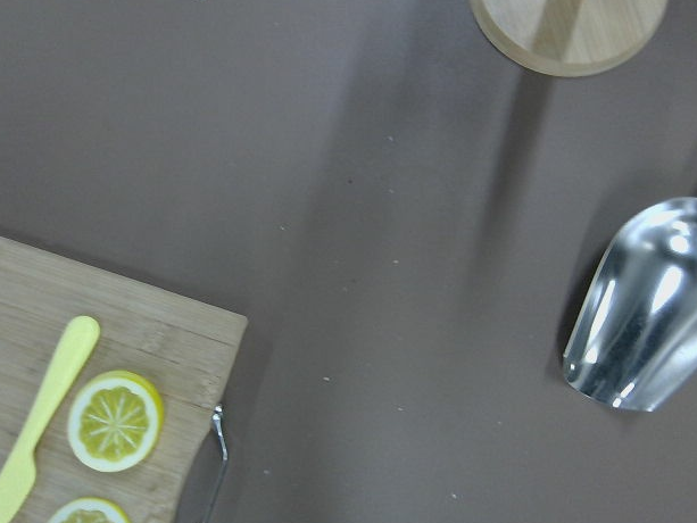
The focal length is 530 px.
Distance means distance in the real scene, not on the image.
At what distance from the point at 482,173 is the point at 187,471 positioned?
29.3 cm

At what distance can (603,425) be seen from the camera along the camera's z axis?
0.368 meters

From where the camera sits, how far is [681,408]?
0.369 metres

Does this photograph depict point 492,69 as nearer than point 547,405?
No

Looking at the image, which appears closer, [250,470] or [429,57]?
[250,470]

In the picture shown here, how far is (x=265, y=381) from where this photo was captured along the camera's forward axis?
372mm

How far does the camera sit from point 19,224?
38.3 centimetres

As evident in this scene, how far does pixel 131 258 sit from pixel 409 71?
24.8cm

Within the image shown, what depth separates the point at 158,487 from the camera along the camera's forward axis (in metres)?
0.348

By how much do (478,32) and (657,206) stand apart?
181mm

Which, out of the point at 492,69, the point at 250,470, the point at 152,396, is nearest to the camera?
the point at 152,396

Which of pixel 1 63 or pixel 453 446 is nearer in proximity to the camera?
pixel 453 446

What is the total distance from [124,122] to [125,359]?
175 mm

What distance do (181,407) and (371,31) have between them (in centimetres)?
30.5

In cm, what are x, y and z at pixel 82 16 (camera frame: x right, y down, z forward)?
(-20.4, -18.8, 40.0)

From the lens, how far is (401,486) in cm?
36.4

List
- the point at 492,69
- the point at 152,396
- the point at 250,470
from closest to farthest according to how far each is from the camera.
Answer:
the point at 152,396
the point at 250,470
the point at 492,69

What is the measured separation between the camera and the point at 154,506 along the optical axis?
0.347 metres

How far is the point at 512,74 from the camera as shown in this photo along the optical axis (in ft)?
1.292

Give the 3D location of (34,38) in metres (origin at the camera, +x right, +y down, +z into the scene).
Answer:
(-0.240, -0.171, 0.398)

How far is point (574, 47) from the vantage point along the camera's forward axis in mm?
387

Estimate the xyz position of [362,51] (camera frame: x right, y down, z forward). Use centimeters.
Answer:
(1.0, -15.9, 39.6)

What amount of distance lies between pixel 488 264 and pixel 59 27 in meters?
0.370
